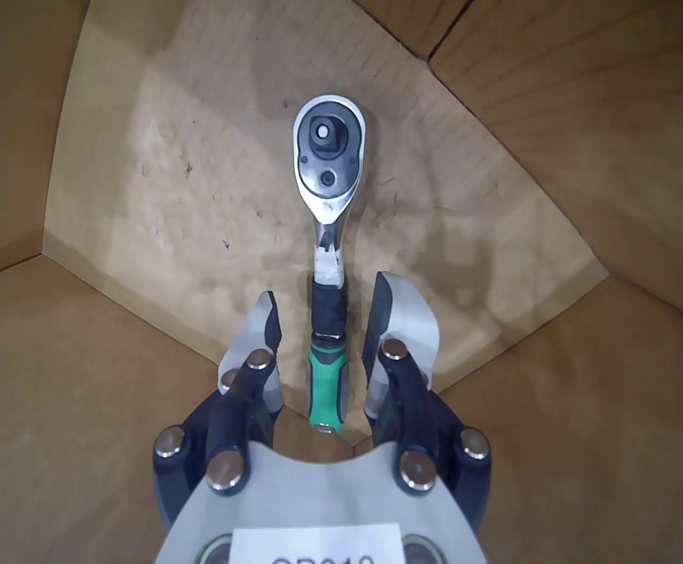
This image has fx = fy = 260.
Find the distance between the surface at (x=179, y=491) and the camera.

~6.2 cm

